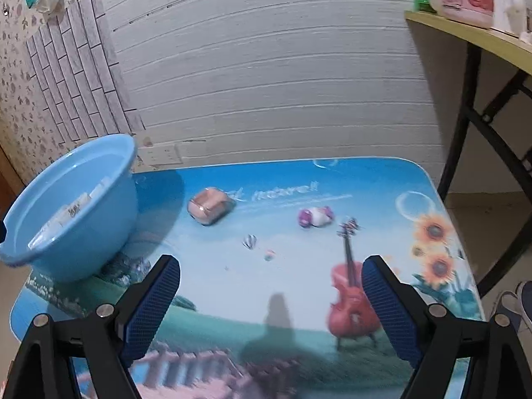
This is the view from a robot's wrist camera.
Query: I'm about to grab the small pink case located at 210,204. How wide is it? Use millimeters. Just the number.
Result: 47
